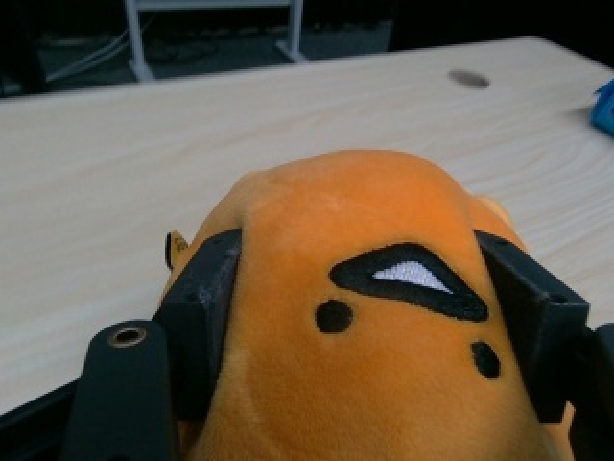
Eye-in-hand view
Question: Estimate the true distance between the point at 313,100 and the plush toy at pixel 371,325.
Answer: about 349 millimetres

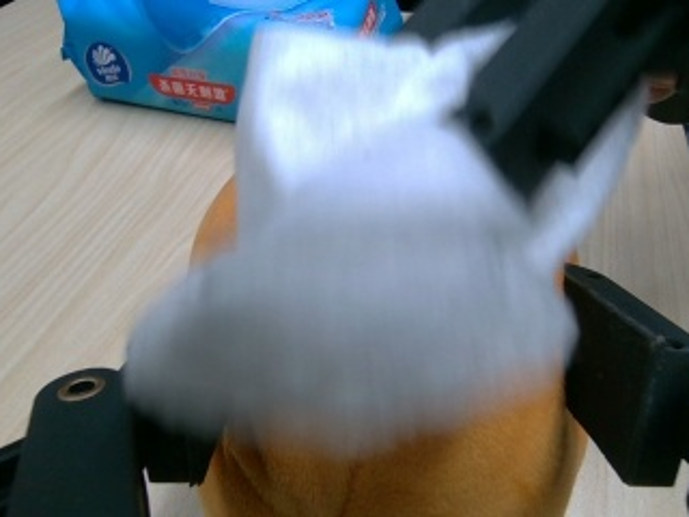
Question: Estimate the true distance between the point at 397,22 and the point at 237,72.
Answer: about 122 millimetres

